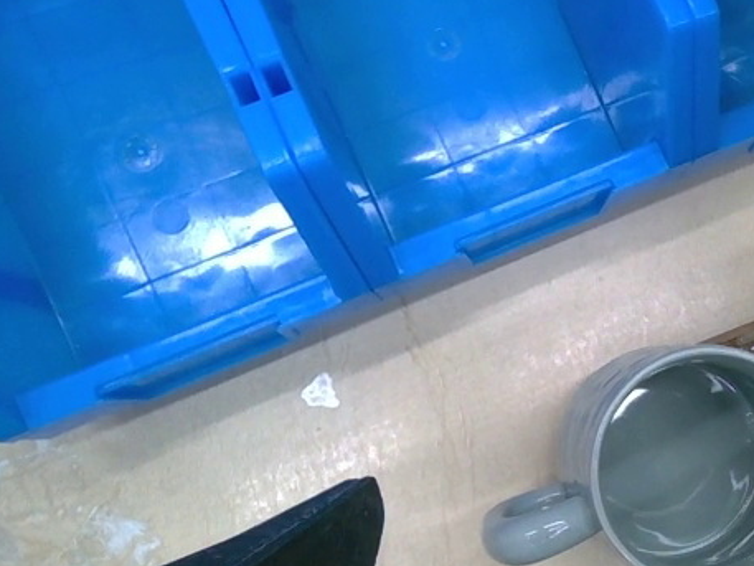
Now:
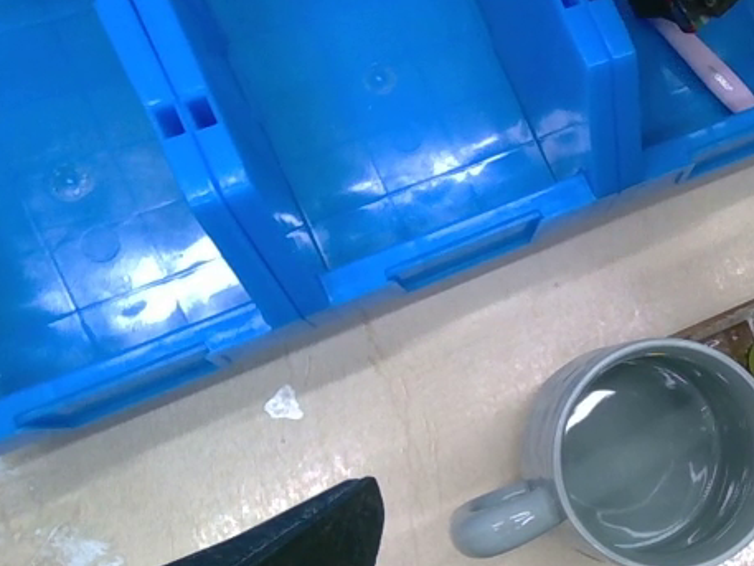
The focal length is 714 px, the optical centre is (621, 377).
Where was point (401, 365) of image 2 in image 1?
[439, 356]
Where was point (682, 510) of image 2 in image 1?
[721, 519]
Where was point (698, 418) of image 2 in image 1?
[743, 424]
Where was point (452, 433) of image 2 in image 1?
[489, 427]
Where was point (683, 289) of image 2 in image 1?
[732, 287]
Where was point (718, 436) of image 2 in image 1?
out of view
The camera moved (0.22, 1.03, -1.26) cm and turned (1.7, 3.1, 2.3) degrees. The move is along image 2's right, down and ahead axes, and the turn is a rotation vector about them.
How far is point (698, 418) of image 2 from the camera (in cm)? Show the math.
Match in image 1: (743, 424)
Lens distortion: small
Corrected for the turn = (743, 424) rotated by (-1.7, -3.1, -2.3) degrees = (706, 441)
Parallax in y = 441 - 418 = 23 px
Pixels from centre = 441 - 377 = 64 px
Depth = (focal length * move down - pixels from centre * move ahead) / parallax = (714 * 1.03 - 64 * (-1.26)) / 23 = (735.42 - (-80.64)) / 23 = 816.06 / 23 = 35.5 cm
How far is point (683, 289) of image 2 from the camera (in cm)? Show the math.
Match in image 1: (732, 287)
Lens distortion: small
Corrected for the turn = (732, 287) rotated by (-1.7, -3.1, -2.3) degrees = (689, 305)
Parallax in y = 305 - 289 = 16 px
Pixels from centre = 305 - 377 = -72 px
Depth = (focal length * move down - pixels from centre * move ahead) / parallax = (714 * 1.03 - (-72) * (-1.26)) / 16 = (735.42 - 90.72) / 16 = 644.7 / 16 = 40.3 cm
